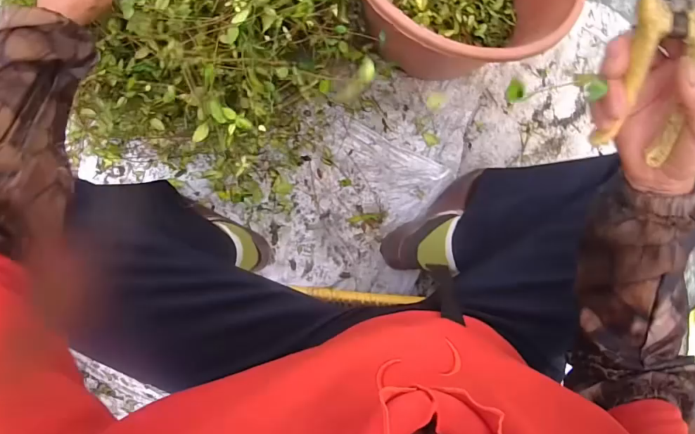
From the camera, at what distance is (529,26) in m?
0.513

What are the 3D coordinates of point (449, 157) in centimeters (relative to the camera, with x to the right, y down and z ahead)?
(16.1, -9.0, 66.1)

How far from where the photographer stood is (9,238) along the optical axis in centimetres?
20.9

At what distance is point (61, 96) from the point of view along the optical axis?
0.295 m

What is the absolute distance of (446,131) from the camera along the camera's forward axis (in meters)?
0.656

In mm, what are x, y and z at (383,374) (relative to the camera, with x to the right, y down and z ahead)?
(25, 109, 284)

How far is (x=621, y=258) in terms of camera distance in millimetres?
274

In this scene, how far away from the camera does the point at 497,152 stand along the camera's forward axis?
0.668 meters

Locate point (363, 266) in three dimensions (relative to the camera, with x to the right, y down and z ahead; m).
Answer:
(0.025, 0.079, 0.689)

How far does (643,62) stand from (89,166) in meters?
0.774

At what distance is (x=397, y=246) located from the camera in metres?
0.603

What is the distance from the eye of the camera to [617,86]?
0.653 ft

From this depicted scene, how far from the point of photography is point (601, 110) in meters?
0.209

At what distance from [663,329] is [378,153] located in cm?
47.7

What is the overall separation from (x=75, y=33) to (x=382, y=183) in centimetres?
49.3
